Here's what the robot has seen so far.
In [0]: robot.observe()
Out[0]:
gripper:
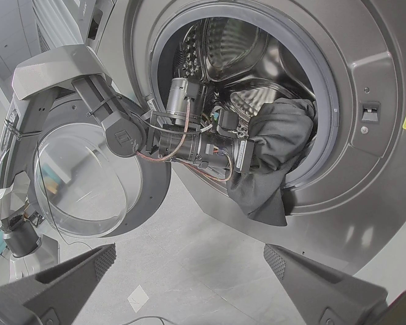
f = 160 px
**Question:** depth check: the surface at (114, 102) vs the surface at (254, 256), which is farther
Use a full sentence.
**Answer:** Depth comparison of the surface at (114, 102) and the surface at (254, 256): the farther is the surface at (254, 256).

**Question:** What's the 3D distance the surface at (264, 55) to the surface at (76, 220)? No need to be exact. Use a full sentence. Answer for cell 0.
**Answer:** The real-world distance between the surface at (264, 55) and the surface at (76, 220) is approximately 69 cm.

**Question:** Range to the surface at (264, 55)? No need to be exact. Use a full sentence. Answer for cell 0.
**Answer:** In camera coordinates, the surface at (264, 55) has a depth of 36 cm.

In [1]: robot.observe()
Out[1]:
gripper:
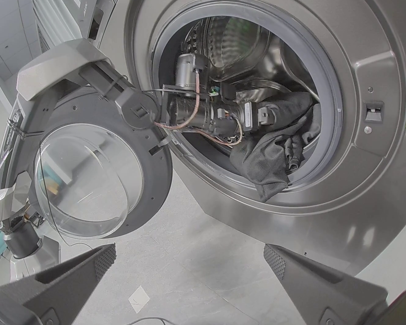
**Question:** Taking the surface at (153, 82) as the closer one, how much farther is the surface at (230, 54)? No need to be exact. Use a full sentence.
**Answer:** The surface at (230, 54) sits deeper in the scene than the surface at (153, 82), by 15 cm.

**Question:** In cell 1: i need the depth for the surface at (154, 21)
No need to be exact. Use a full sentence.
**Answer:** Looking through the camera, the surface at (154, 21) is about 18 cm away.

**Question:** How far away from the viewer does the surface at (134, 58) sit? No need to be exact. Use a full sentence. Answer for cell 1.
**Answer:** From the lens, the surface at (134, 58) is about 26 cm away.

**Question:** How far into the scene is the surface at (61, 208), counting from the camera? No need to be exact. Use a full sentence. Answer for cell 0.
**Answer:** The z-distance from the camera to the surface at (61, 208) is 34 cm.

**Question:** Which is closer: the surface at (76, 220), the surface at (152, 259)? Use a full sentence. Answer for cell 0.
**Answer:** Between the surface at (76, 220) and the surface at (152, 259), the lens is nearest to the surface at (76, 220).

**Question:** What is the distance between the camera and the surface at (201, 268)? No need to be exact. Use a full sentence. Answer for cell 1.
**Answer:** The surface at (201, 268) has a depth from the camera of 52 cm.

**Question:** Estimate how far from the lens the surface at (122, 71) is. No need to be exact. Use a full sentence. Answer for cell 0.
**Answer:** Seen from the camera, the surface at (122, 71) lies at a depth of 31 cm.

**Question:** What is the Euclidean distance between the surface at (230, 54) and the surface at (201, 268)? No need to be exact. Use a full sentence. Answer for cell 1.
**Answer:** Going straight from the surface at (230, 54) to the surface at (201, 268) covers 72 cm.

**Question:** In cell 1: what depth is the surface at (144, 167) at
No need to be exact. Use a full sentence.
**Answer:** The surface at (144, 167) lies at roughly 39 cm from the camera.

